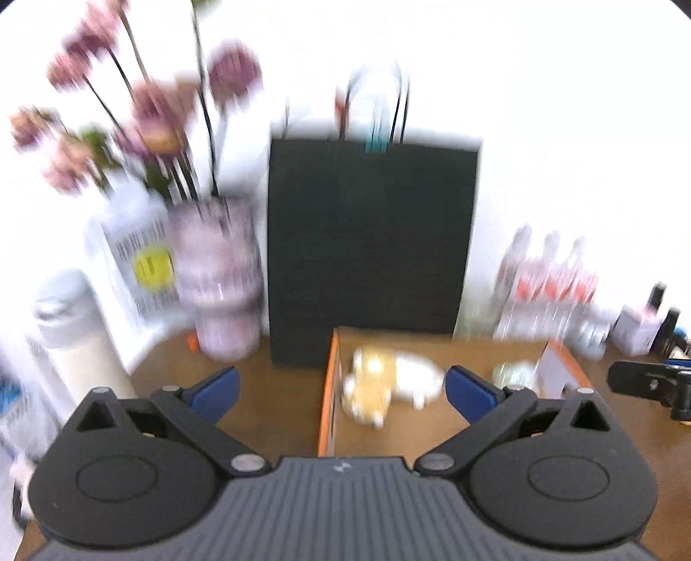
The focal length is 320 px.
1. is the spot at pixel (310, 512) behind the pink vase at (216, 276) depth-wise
No
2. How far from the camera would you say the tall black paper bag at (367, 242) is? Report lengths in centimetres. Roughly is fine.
39 centimetres
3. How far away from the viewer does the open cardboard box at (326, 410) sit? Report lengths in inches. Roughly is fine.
12 inches
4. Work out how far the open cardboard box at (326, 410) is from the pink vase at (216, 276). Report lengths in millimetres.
227 millimetres
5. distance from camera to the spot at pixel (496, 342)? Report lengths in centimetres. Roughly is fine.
42 centimetres
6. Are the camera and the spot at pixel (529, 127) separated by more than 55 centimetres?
No
